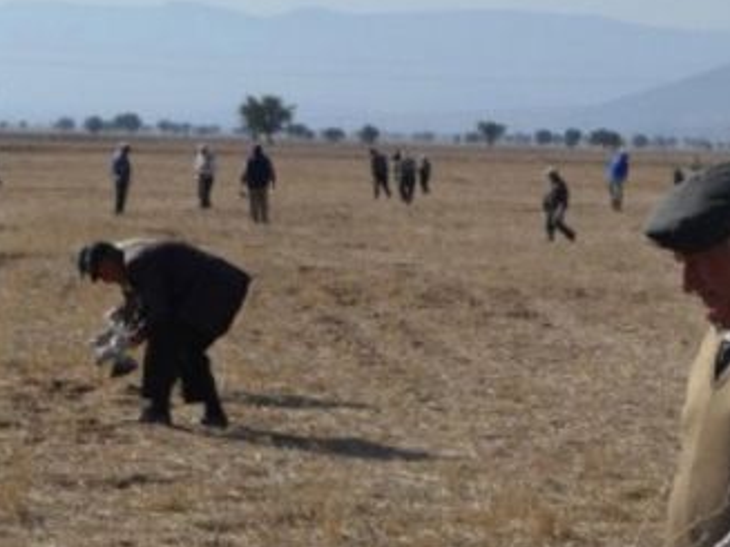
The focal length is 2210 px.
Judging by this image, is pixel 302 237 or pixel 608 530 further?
pixel 302 237

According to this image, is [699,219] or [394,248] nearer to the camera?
[699,219]

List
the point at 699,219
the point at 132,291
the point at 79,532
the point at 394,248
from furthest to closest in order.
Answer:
the point at 394,248 → the point at 132,291 → the point at 79,532 → the point at 699,219

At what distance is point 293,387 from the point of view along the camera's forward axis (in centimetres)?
1751

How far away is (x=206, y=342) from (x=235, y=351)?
5.43m

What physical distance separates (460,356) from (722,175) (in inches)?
630

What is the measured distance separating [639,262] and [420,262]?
3781 millimetres

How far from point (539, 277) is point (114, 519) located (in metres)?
20.2

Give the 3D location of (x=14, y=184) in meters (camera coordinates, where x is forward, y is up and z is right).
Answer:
(66.99, 2.70, -10.60)

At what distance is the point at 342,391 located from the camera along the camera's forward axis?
1743 cm

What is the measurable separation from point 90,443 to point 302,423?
1.90m

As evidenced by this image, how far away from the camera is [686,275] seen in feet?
15.1

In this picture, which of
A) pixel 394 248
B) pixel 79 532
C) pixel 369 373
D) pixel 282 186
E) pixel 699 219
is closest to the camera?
pixel 699 219

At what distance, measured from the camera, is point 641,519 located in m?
11.7

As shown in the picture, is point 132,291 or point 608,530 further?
point 132,291

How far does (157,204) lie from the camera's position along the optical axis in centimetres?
5184

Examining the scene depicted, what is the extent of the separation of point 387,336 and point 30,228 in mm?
19111

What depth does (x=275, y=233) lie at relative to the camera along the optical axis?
40.4m

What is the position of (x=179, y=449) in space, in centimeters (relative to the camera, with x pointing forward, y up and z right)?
(1377, -110, -115)

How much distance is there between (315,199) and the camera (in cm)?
5974

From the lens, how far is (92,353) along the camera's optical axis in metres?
18.3

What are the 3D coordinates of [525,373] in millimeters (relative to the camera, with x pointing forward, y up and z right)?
(19168, -872, 1394)

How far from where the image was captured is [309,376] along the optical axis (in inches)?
725
